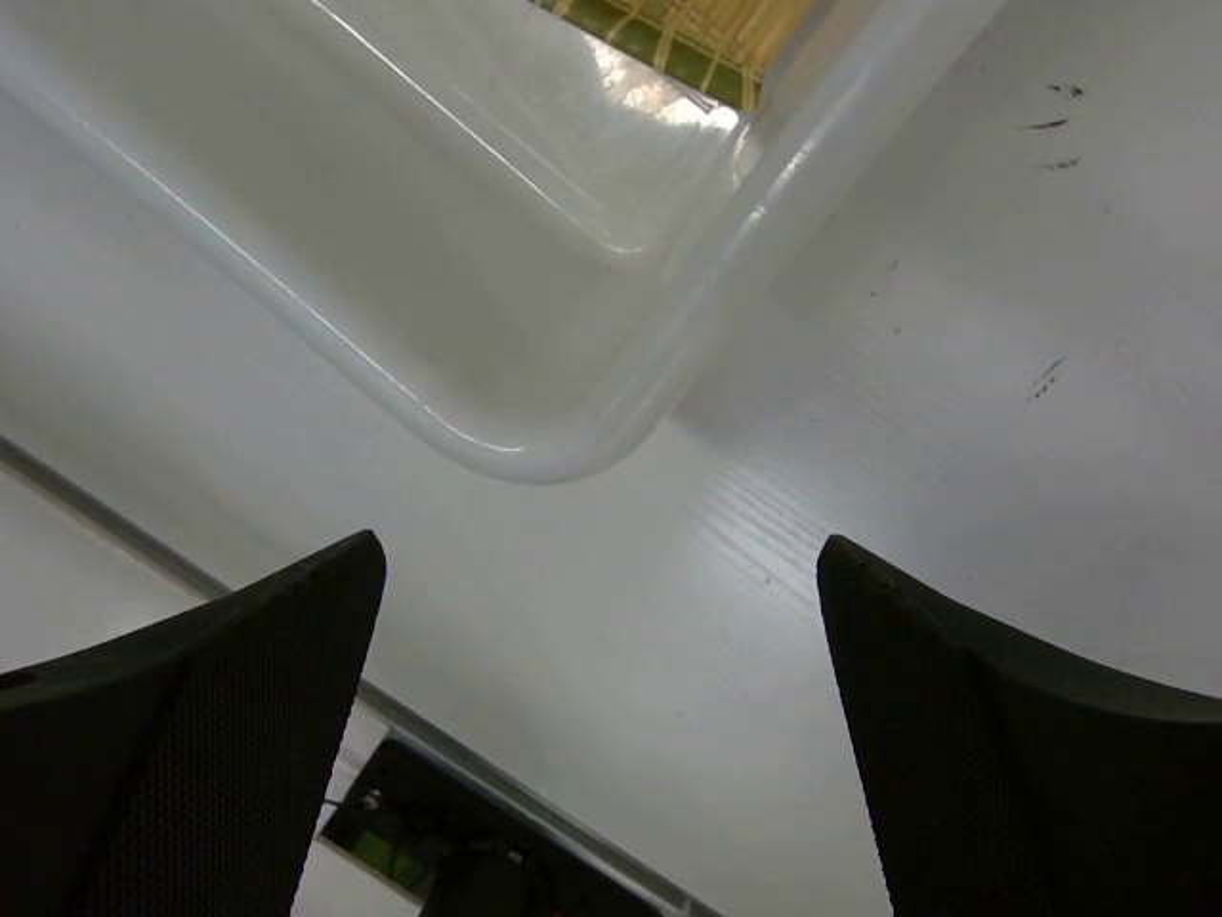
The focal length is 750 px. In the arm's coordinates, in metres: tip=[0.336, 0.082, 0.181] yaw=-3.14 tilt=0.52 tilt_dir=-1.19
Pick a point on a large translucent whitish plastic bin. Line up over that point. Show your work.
Large translucent whitish plastic bin: at (506, 224)
Where the gripper would land: (704, 347)
Gap right in the image ≈ -0.078 m
Gap up in the image ≈ 0.046 m
Image right, in the arm's axes = (cos(yaw), sin(yaw)) = (cos(-3.14), sin(-3.14)) = (-1.000, -0.002)
Image up, in the arm's axes = (-sin(yaw), cos(yaw)) = (0.002, -1.000)
Move = gap right × image right + gap up × image up = -0.078 × (-1.000, -0.002) + 0.046 × (0.002, -1.000) = (0.078, -0.046) m
New position = tip + move = (0.336, 0.082) + (0.078, -0.046) = (0.414, 0.036) m
Length of the move = √(0.078² + (-0.046)²) = 0.091 m
Lined up before the move (within 0.02 m)? 0.091 ≥ 0.02, so no
